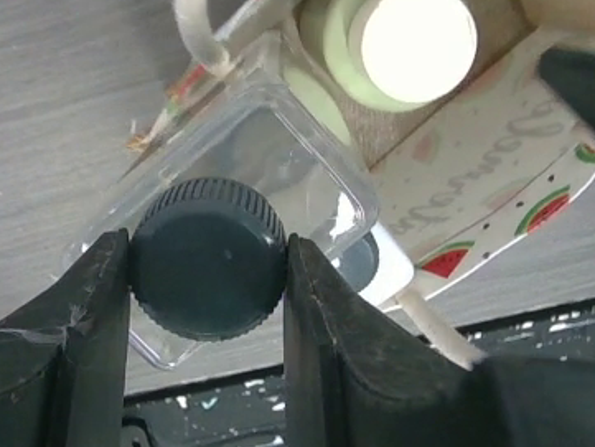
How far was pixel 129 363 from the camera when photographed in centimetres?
49.1

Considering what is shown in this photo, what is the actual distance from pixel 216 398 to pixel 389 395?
464 millimetres

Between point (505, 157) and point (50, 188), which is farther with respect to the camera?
point (50, 188)

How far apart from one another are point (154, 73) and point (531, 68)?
23.2cm

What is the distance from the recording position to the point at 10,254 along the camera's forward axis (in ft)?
1.479

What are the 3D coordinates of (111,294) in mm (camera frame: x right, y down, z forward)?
(-32, 12, 108)

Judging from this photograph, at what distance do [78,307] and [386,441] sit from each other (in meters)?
0.055

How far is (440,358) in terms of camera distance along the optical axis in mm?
86

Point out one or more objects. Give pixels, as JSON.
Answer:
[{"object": "clear bottle", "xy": [252, 165]}]

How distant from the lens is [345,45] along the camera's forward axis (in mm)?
300

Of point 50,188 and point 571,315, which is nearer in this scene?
point 50,188

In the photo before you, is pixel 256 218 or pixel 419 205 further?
pixel 419 205

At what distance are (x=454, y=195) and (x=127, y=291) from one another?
0.271 meters

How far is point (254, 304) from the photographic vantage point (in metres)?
0.138

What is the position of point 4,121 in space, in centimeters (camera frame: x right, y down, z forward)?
(-20.0, -6.9, 41.7)

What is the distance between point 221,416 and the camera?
512 millimetres

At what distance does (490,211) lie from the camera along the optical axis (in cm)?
34.0

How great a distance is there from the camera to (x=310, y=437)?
0.097 metres
